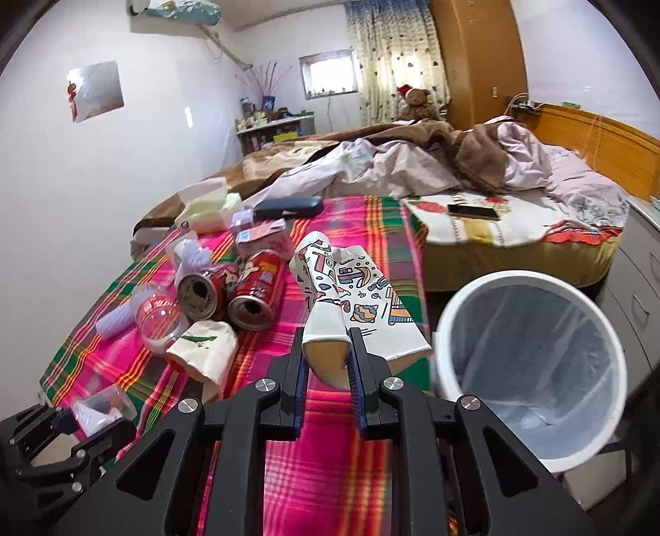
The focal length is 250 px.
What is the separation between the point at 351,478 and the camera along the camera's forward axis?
0.13 m

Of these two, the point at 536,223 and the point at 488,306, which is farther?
the point at 536,223

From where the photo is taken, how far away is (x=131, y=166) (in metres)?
1.15

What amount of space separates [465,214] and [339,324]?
675mm

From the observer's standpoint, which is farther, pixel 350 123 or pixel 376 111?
pixel 350 123

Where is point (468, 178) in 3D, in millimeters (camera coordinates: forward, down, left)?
(733, -330, -503)

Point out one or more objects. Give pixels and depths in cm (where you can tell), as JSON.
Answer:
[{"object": "bin", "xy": [532, 371], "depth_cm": 24.7}, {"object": "patterned paper cup", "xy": [342, 297]}]

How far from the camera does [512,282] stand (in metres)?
0.24

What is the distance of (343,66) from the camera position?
77.38 inches

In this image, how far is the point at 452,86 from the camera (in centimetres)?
160.1

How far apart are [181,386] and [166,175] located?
177.4 cm

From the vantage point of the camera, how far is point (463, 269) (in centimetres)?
57.2

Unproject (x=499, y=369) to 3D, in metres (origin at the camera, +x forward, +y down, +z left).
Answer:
(0.279, 0.136, -0.250)

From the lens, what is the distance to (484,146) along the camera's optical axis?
708mm

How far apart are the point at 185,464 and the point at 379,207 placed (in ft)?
1.52

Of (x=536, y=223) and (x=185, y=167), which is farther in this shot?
(x=185, y=167)

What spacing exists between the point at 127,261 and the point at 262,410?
1644mm

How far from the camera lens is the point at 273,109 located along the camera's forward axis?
2320mm
